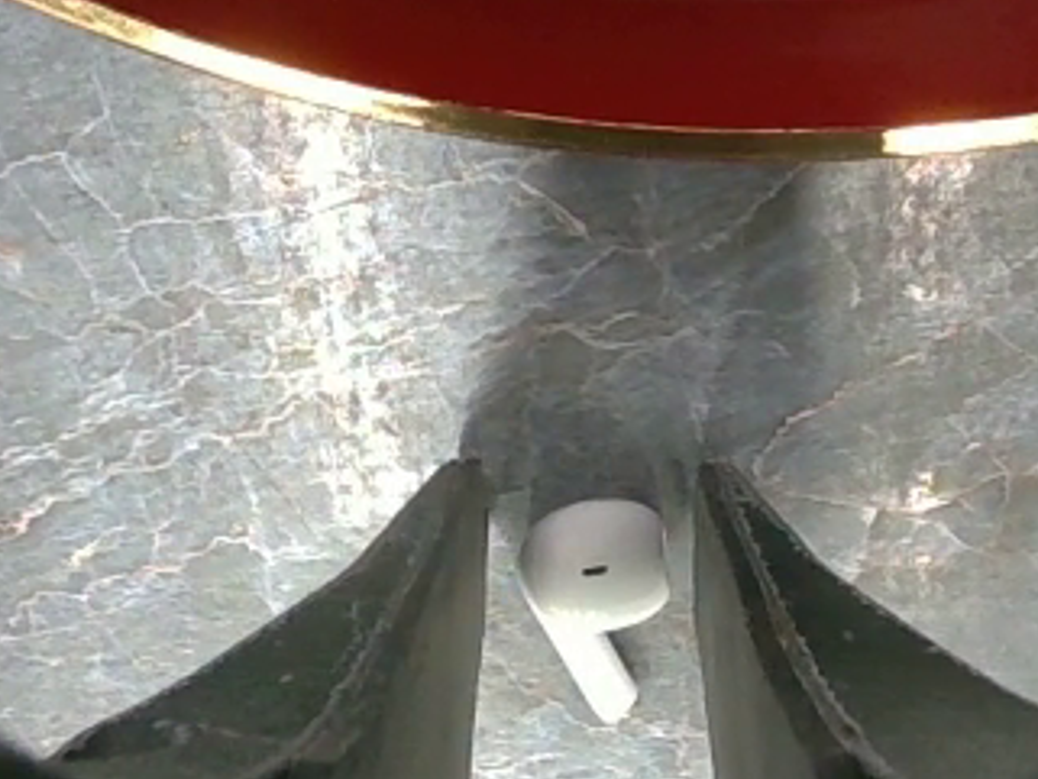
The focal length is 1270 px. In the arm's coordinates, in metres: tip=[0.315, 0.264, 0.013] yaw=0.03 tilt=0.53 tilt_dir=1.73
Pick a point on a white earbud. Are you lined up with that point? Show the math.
White earbud: pixel (593, 573)
Going straight down, the gripper lands at: (589, 488)
Error right in the picture ≈ 0.001 m
Error up in the picture ≈ -0.009 m
Picture right, in the arm's axes = (cos(yaw), sin(yaw)) = (cos(0.03), sin(0.03)) = (1.000, 0.030)
Picture up, in the arm's axes = (-sin(yaw), cos(yaw)) = (-0.030, 1.000)
Move = error right * picture right + error up * picture up = 0.001 * (1.000, 0.030) + (-0.009) * (-0.030, 1.000) = (0.001, -0.009) m
Goal = tip + move = (0.315, 0.264) + (0.001, -0.009) = (0.316, 0.255) m
Distance to move = sqrt(0.001^2 + (-0.009)^2) = 0.009 m
Lined up (within 0.02 m)? 0.009 < 0.02, so yes
